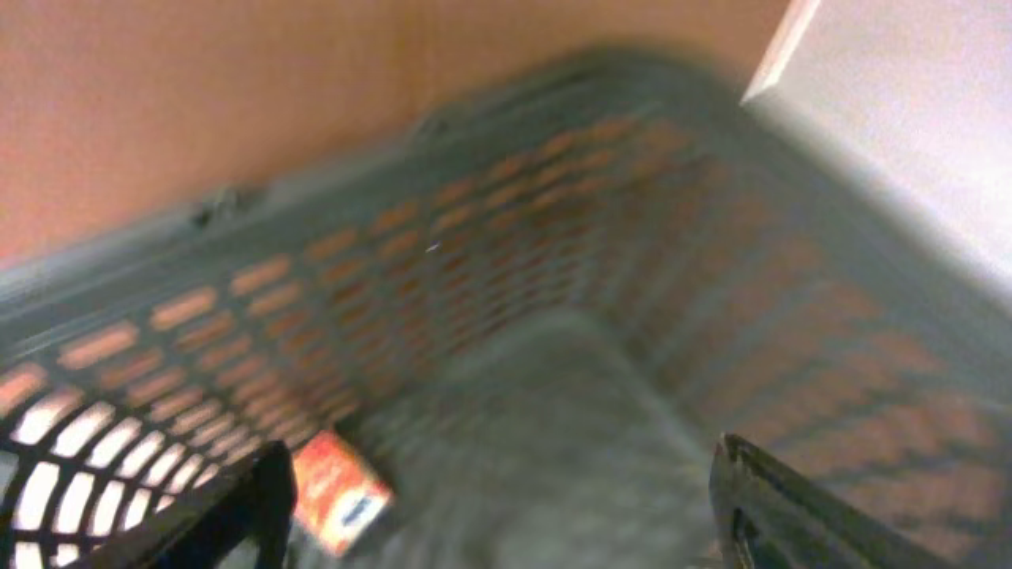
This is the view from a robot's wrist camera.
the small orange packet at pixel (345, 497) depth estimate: 37.1 centimetres
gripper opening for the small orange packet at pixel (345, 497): 7.6 centimetres
